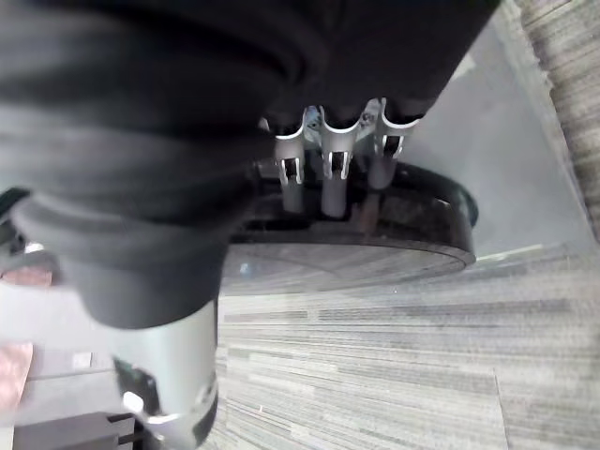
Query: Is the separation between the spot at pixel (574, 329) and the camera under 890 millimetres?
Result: yes
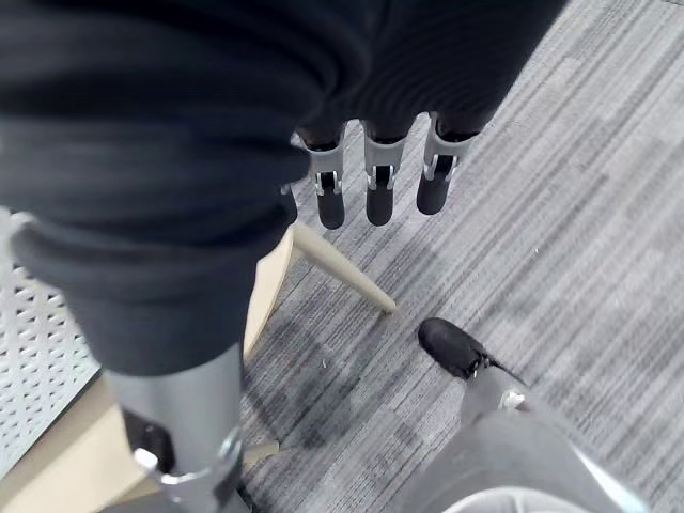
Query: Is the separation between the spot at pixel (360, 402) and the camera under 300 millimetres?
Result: no
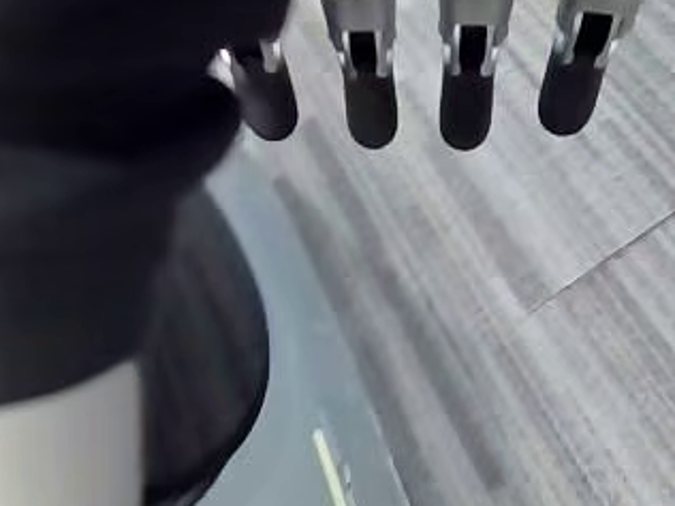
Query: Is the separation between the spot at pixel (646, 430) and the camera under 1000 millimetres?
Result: yes
